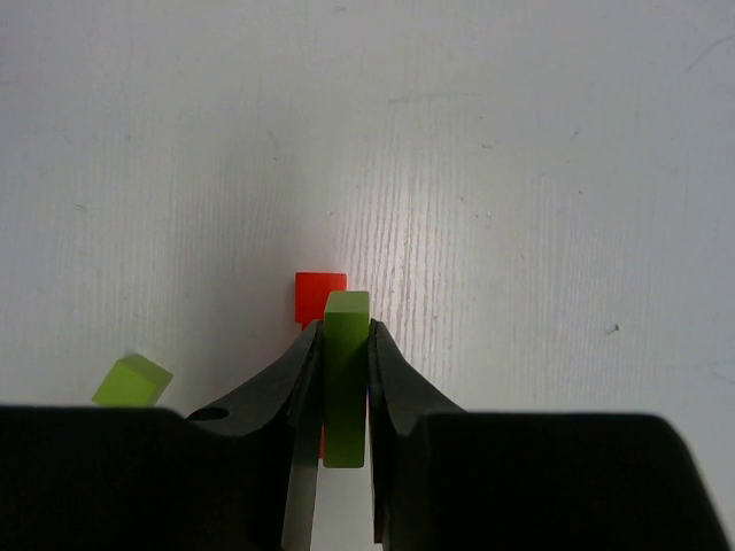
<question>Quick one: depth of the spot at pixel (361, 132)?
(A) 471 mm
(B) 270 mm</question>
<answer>B</answer>
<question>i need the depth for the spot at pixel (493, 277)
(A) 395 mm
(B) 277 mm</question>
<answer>B</answer>
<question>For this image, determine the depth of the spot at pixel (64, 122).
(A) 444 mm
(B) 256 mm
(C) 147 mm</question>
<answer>B</answer>
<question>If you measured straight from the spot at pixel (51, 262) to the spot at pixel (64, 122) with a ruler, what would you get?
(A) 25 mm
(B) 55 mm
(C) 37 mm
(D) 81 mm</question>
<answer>D</answer>
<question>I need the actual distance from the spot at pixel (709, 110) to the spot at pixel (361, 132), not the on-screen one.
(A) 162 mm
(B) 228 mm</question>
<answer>B</answer>
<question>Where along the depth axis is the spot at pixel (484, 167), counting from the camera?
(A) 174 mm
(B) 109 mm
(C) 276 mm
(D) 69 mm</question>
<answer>C</answer>
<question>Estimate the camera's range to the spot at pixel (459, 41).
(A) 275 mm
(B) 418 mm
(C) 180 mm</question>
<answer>A</answer>
